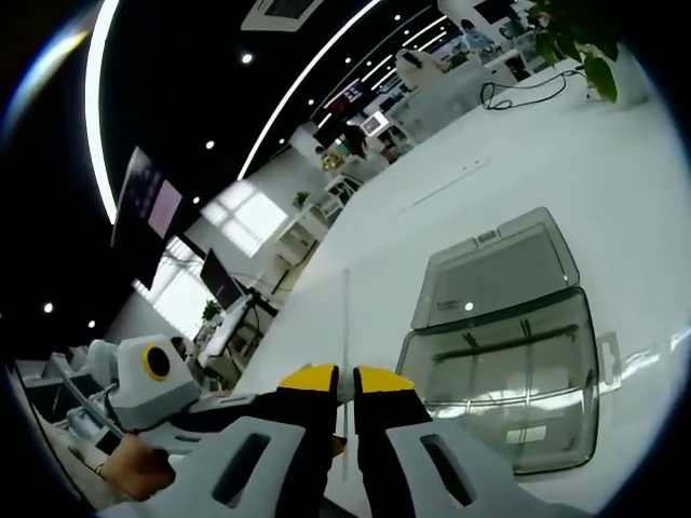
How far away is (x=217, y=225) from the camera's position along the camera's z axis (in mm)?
4461

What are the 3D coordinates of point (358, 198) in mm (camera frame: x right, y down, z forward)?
(62, -320, 1078)

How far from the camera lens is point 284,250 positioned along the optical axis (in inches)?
183.32

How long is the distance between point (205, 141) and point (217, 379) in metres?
3.807

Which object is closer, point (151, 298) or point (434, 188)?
point (434, 188)

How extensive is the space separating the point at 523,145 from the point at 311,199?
372.5 cm

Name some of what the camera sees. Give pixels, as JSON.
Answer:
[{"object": "clear divider", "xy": [346, 313]}, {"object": "open clear plastic box", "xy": [507, 410]}]

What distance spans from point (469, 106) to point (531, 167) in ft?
2.482

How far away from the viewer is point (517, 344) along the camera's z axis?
144 millimetres

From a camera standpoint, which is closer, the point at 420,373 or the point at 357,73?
the point at 420,373

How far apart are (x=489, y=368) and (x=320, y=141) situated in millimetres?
3998

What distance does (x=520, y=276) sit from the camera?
158mm

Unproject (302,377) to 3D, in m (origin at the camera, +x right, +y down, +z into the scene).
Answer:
(-0.019, 0.049, 0.090)

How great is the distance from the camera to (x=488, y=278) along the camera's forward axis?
0.189 meters

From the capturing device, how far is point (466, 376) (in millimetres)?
165

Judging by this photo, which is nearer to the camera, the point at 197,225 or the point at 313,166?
the point at 197,225

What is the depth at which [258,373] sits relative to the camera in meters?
0.526

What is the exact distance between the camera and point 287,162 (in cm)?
549.5
